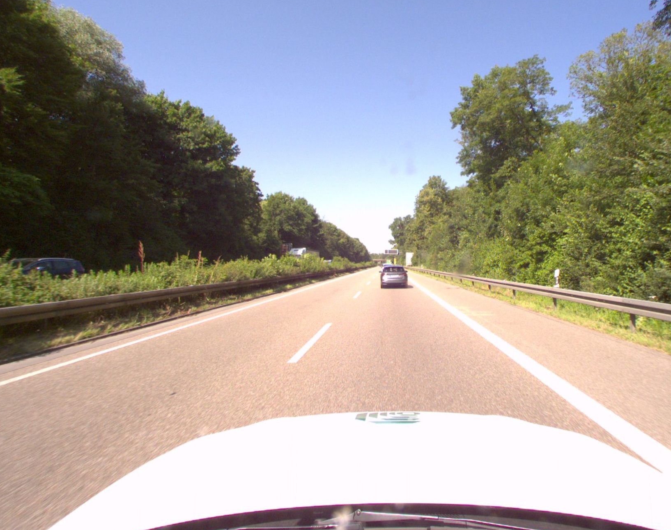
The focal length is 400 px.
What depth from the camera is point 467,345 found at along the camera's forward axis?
6977 mm

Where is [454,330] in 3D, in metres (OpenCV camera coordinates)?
(2.69, 1.44, 8.63)

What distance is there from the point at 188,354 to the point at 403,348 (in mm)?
3725

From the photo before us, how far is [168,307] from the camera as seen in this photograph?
12.9 meters

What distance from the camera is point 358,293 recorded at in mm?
20517

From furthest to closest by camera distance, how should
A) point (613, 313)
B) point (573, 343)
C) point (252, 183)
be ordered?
1. point (252, 183)
2. point (613, 313)
3. point (573, 343)

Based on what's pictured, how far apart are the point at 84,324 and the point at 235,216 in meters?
48.4

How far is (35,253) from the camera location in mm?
29234

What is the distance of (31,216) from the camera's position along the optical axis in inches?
1132

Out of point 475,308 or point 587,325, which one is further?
point 475,308

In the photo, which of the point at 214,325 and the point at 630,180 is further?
the point at 630,180

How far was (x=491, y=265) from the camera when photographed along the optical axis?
26.6m

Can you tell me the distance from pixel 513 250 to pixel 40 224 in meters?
31.1

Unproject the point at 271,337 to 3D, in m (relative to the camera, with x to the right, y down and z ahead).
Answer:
(-1.27, 1.49, 8.53)

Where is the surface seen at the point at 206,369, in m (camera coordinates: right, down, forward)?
(-1.84, 1.52, 6.14)

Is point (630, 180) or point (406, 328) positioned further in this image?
point (630, 180)

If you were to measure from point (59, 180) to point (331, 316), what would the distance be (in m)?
28.9

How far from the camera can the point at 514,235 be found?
2293 centimetres

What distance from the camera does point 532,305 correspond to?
41.4ft

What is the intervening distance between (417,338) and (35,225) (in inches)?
1195

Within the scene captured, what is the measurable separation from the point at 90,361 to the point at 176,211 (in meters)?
52.3

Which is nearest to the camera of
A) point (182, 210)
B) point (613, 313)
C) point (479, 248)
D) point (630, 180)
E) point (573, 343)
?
point (573, 343)

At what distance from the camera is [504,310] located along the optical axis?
466 inches
